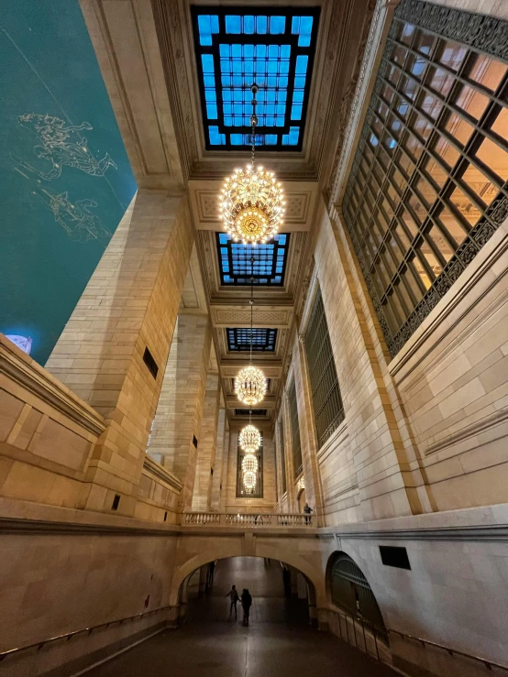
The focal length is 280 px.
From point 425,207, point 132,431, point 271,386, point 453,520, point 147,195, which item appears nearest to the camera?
point 453,520

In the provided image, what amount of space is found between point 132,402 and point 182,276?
14.5 feet

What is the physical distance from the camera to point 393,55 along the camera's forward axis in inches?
208

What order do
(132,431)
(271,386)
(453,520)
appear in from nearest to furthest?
(453,520) → (132,431) → (271,386)

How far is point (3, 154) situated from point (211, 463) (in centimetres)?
1436

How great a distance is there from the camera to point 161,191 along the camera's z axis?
27.7 feet

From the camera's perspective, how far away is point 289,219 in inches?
391

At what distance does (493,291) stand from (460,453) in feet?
6.08

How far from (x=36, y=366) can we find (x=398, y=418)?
16.6 feet

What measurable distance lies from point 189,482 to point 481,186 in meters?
10.5

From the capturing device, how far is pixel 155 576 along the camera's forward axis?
619 centimetres

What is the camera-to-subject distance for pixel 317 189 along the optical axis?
9.09m

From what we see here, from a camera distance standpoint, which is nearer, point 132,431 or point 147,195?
point 132,431

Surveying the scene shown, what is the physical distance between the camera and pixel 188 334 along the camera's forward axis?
40.0 feet

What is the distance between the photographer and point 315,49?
22.6 ft

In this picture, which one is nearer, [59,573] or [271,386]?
[59,573]

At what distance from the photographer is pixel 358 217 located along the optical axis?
6.70m

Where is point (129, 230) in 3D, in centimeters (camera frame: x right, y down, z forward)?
(-328, -286, 734)

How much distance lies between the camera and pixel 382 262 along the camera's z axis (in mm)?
5484

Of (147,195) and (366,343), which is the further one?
(147,195)

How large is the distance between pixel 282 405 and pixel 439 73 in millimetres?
16875

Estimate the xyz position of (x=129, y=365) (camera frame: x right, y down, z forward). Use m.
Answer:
(-2.31, 0.49, 5.16)

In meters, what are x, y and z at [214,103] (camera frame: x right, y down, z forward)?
(-1.13, -6.69, 7.88)
